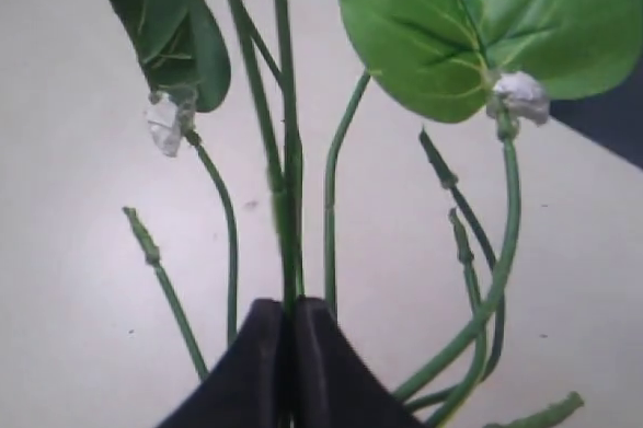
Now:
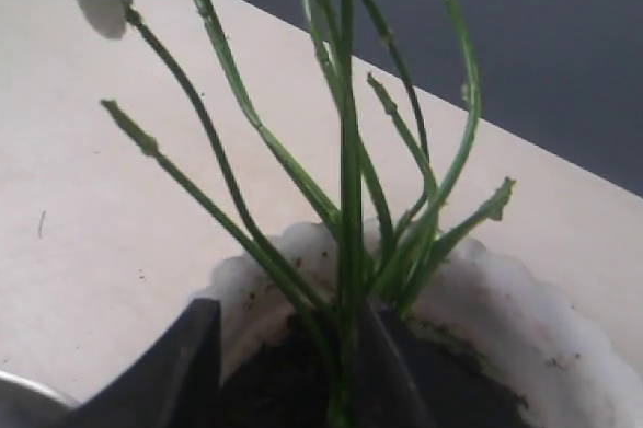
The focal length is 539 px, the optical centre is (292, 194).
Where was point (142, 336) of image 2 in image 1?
out of view
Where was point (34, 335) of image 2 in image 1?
out of view
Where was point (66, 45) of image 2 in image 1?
[373, 217]
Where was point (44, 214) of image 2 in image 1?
out of view
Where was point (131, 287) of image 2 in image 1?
out of view
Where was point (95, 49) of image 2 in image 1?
[406, 220]
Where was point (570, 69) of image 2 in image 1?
out of view
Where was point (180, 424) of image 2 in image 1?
on the gripper
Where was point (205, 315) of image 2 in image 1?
on the gripper
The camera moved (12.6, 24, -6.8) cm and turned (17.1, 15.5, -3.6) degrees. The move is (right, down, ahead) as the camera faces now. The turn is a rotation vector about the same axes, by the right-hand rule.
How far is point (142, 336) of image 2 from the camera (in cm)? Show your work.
In image 1: out of view, so can't triangulate
Estimated depth ≈ 23.4 cm
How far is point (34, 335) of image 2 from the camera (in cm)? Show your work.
In image 1: out of view, so can't triangulate
Estimated depth ≈ 22.9 cm
